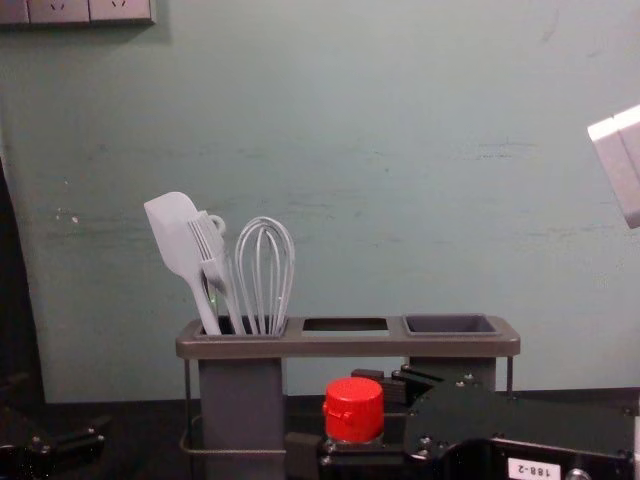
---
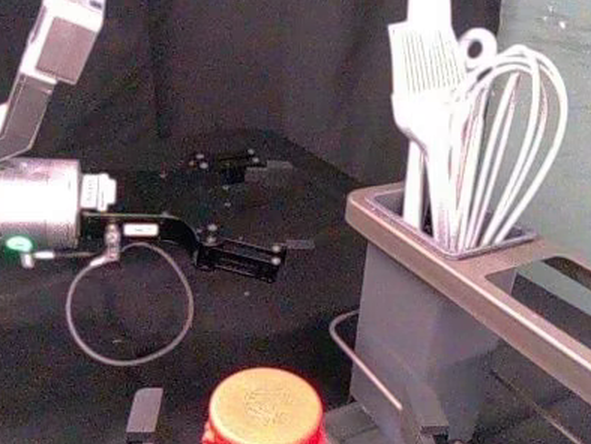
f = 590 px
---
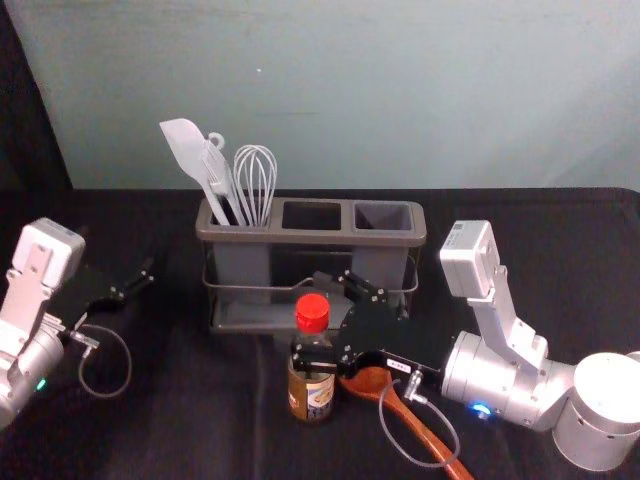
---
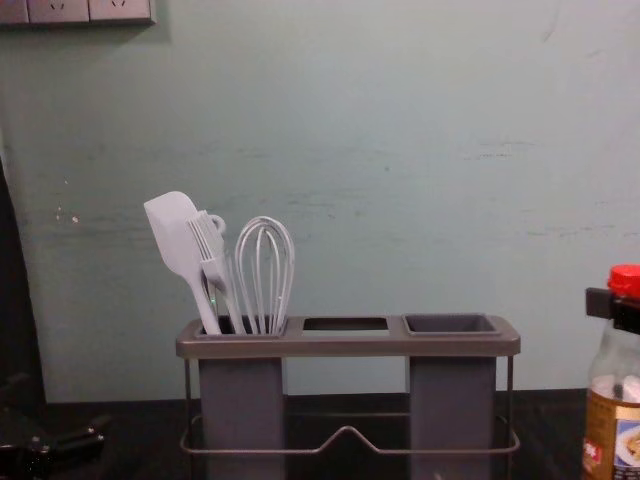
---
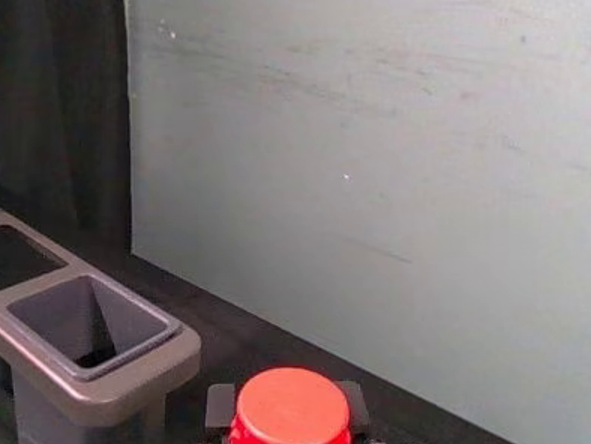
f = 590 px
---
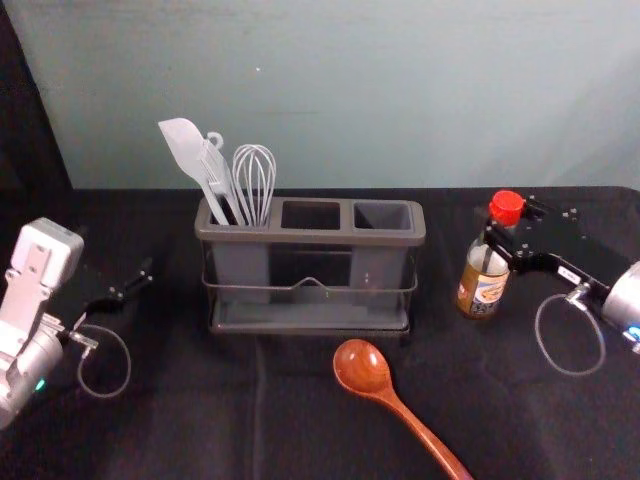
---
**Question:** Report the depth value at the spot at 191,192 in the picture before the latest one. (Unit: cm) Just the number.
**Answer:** 96.4

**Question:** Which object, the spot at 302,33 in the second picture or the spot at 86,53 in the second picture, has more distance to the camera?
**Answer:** spot at 302,33 in the second picture

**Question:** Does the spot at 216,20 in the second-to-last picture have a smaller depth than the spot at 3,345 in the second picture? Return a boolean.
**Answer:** False

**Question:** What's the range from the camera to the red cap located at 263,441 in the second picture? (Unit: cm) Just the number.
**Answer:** 14.2

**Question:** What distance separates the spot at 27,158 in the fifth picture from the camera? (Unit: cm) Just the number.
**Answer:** 93.8

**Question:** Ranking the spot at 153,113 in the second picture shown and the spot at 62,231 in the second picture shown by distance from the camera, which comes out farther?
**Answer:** spot at 153,113 in the second picture shown

